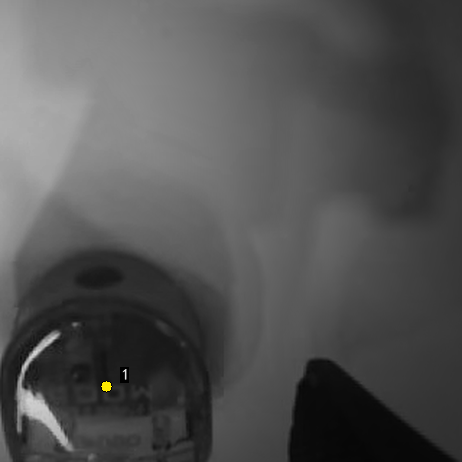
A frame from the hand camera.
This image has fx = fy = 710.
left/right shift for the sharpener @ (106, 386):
0.4cm to the left
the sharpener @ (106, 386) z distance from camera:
11.7cm
